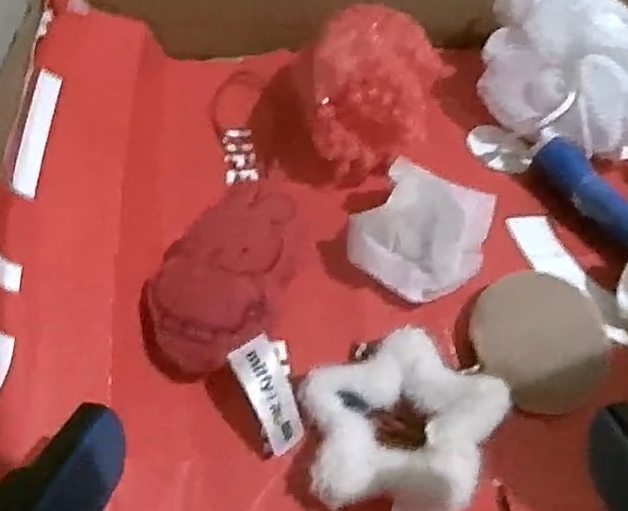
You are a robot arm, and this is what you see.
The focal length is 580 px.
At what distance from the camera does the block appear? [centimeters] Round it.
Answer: I can't spot any block.
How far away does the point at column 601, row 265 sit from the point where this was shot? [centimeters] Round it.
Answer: 22 centimetres
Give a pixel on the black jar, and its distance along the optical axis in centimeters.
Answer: This photo doesn't show any black jar.
